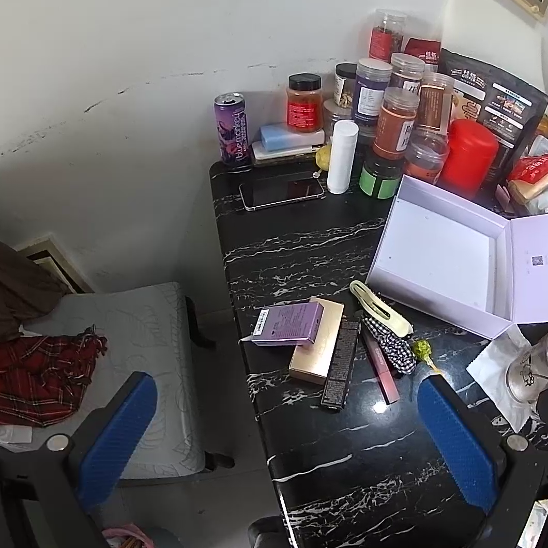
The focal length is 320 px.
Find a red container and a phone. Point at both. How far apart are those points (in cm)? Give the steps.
Red container: at (473, 146), depth ≈ 44.0 cm
Phone: at (266, 193), depth ≈ 54.7 cm
Difference across the image ≈ 36.5 cm
Depth difference = 54.7 - 44.0 = 10.7 cm
Distance = √(difference across the image² + depth difference²) = √(36.5² + 10.7²) = 38.0 cm
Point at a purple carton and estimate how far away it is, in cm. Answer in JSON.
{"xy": [280, 325], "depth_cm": 37.7}
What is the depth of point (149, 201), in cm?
65.6
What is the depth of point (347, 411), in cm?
35.8
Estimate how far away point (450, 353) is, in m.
0.394
